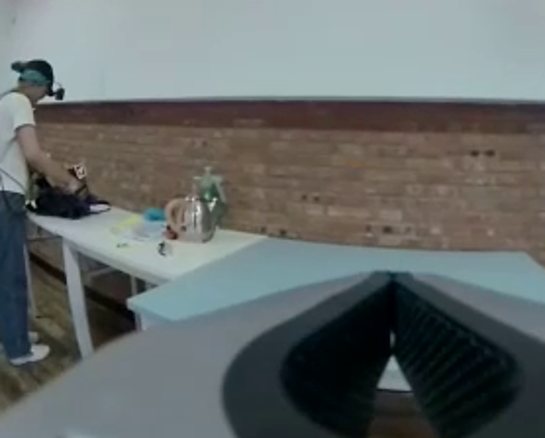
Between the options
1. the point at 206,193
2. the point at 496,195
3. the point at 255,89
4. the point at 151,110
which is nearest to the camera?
the point at 496,195

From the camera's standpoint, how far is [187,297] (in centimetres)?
93.3

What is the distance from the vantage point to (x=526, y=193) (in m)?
0.976

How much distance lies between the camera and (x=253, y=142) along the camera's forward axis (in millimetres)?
1507

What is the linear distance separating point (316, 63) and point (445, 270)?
0.997m

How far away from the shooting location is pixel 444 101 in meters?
0.980

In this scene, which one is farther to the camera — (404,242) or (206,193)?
(206,193)

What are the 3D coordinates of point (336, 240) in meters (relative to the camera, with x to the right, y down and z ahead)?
(0.286, 0.105, 1.393)

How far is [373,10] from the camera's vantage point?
3.330ft

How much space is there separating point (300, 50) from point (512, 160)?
42.61 inches

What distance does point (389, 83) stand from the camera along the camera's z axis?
104.3 cm

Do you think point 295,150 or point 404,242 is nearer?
point 404,242

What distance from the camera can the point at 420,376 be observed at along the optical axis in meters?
0.098

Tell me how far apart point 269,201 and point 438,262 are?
832 mm

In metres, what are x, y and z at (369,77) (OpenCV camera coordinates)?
(0.371, -0.571, 1.075)

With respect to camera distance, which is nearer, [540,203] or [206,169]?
[540,203]

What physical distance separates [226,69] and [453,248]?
4.432ft

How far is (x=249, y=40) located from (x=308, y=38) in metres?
0.303

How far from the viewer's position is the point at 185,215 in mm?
1378

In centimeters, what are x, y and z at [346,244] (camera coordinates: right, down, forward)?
(32.5, 12.3, 136.5)

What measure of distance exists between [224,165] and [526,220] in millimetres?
1493

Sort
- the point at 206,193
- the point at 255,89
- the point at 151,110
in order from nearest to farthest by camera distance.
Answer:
the point at 255,89 < the point at 206,193 < the point at 151,110

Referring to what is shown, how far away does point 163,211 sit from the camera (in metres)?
1.792
